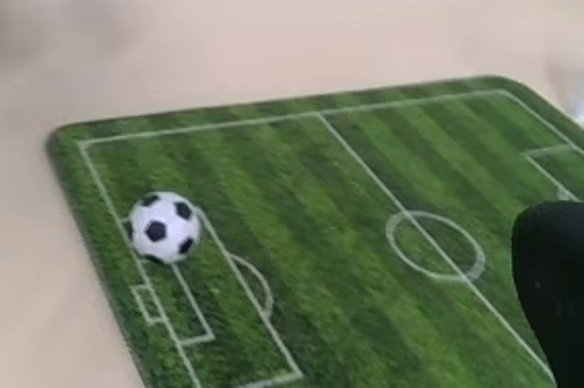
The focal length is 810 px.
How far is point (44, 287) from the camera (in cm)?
24.5
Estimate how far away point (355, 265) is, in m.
0.270
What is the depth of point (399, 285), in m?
0.264
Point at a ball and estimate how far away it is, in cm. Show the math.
Location: (164, 221)
Edge pixels: (128, 228), (201, 228)
Apparent size = 201 − 128 = 73 px
Physical size ≈ 2.3 cm
Distance = focal length × physical size / apparent size = 810 × 2.3 / 73 = 25.5 cm
